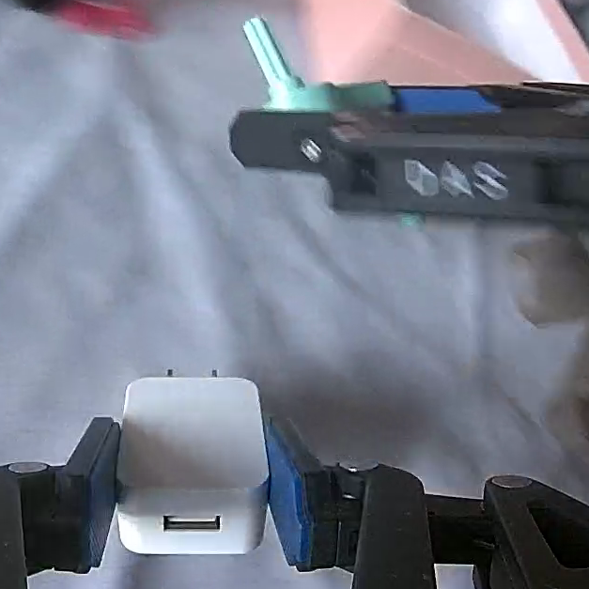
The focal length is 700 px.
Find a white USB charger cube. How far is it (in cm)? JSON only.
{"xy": [191, 464], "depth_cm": 12.5}
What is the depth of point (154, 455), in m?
0.13
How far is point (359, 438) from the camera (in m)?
0.22
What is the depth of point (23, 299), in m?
0.20
